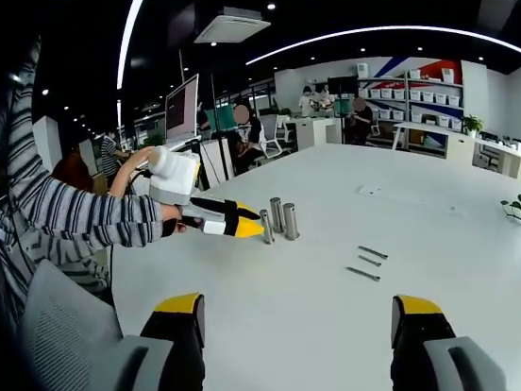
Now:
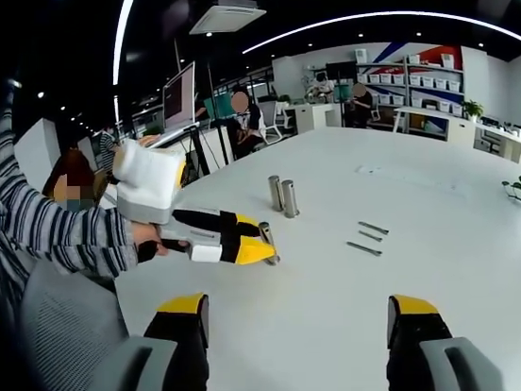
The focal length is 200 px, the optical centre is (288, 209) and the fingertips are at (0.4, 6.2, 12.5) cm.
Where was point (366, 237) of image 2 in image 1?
[366, 262]
